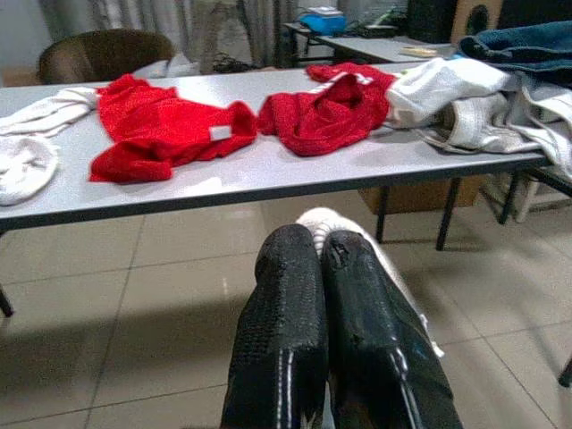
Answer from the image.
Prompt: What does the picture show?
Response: A black gripper points toward a table with red, white and blue fabric items lying on it in a tiled room.

Prompt: which is nearer, the surface at (x=100, y=381) or the white cloth at pixel (x=323, y=221)
Response: the white cloth at pixel (x=323, y=221)

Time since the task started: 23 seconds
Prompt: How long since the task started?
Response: 23 seconds

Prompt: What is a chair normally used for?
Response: Sitting on

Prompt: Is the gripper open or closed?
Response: Closed

